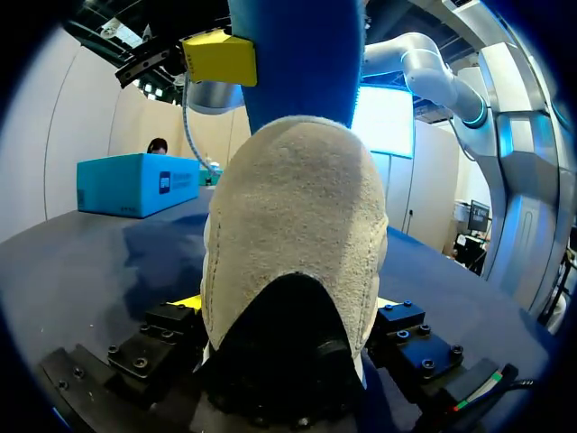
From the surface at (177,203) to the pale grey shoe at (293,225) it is 53.6 centimeters.
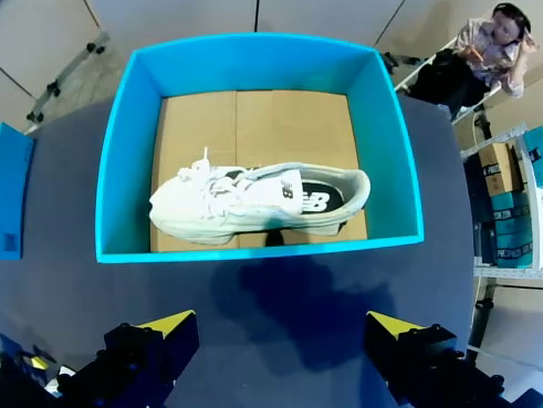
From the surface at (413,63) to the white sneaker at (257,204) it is 212.6 centimeters.
